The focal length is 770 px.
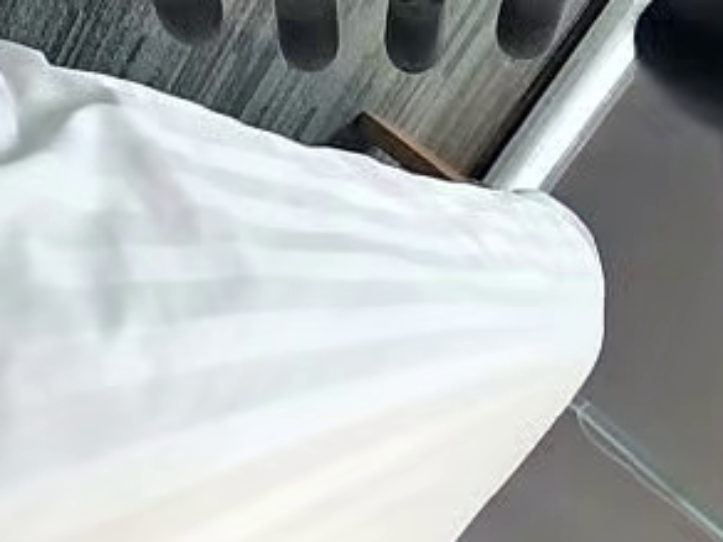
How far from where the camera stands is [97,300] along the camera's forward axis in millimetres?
311

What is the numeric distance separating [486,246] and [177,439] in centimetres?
36.3

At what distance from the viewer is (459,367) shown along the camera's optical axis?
51.6 cm

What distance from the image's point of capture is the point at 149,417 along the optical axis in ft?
1.028

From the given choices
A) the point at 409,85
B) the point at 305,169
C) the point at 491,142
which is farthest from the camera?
the point at 491,142

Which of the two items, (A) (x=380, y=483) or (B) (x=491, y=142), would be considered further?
(B) (x=491, y=142)

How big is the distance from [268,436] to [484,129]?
121.4 cm

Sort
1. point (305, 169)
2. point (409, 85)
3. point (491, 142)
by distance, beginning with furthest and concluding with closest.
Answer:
point (491, 142), point (409, 85), point (305, 169)

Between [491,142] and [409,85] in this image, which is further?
[491,142]

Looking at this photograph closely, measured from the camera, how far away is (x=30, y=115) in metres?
0.358

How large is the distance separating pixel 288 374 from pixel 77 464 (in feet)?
0.377

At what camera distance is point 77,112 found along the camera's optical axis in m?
0.375

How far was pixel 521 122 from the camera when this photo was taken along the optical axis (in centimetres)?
155.7

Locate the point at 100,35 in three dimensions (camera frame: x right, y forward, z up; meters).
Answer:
(-0.299, 0.901, 0.272)

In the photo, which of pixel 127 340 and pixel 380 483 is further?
pixel 380 483

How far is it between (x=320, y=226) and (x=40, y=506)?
219 mm

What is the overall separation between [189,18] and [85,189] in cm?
19.7

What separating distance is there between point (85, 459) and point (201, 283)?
94 millimetres

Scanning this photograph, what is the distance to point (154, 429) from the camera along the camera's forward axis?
1.035 feet

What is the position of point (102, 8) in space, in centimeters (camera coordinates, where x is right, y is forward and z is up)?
(-29.1, 88.3, 29.8)

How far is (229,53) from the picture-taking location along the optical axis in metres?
1.019

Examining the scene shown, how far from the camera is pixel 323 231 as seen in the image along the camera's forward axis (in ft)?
1.470

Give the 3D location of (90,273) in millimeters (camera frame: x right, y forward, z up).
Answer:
(-107, 316, 0)
